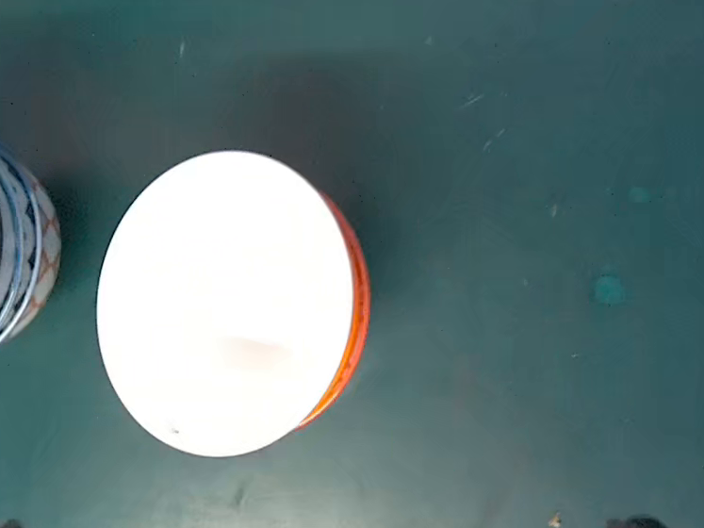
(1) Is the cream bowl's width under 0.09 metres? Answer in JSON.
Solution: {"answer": false}
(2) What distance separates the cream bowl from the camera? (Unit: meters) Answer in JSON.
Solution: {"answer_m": 0.263}
